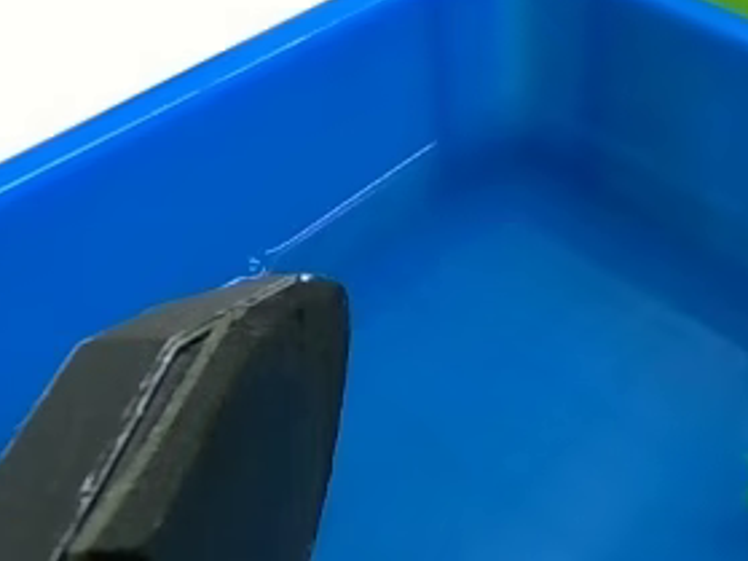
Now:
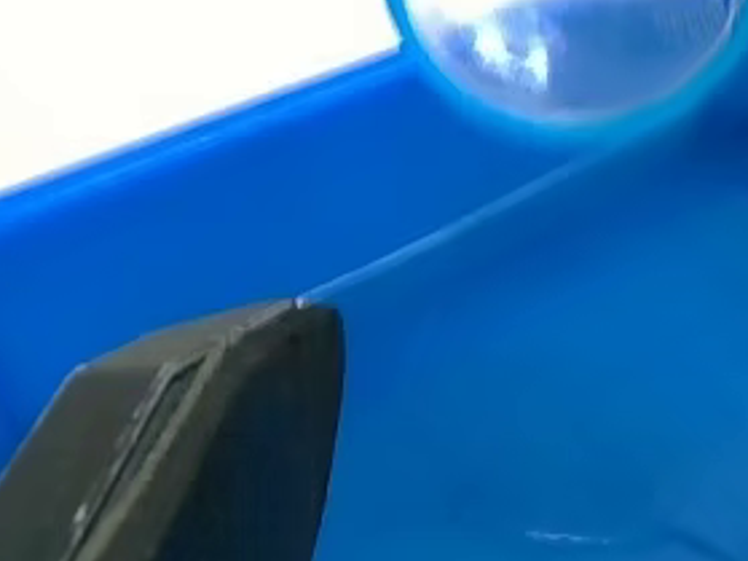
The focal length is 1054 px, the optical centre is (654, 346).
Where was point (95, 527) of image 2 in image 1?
on the gripper
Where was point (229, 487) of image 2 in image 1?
on the gripper
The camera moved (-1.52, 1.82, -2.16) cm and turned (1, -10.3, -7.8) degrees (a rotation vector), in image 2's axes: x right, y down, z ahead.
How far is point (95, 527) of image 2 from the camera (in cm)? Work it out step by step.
Match in image 1: it moves with the camera, so can't triangulate
Depth ≈ 6.0 cm
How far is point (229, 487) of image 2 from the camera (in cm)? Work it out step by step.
Match in image 1: it moves with the camera, so can't triangulate
Depth ≈ 6.9 cm
